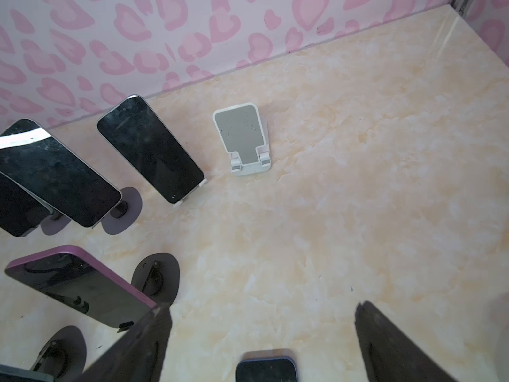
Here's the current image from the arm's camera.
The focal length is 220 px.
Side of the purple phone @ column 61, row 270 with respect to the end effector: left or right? Left.
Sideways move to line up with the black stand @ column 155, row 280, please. Left by 15.9 cm.
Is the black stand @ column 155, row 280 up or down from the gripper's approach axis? Down.
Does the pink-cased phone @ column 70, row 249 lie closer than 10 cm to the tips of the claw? No.
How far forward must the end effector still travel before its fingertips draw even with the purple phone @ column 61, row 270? Approx. 8.1 cm.
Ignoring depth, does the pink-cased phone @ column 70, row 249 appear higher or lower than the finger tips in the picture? Higher.
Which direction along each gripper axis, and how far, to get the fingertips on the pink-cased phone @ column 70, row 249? Left by 16.5 cm, down by 3.5 cm, forward by 8.1 cm.
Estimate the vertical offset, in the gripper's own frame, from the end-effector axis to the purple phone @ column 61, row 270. Down by 5.8 cm.
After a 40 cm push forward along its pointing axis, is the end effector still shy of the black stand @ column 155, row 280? No.
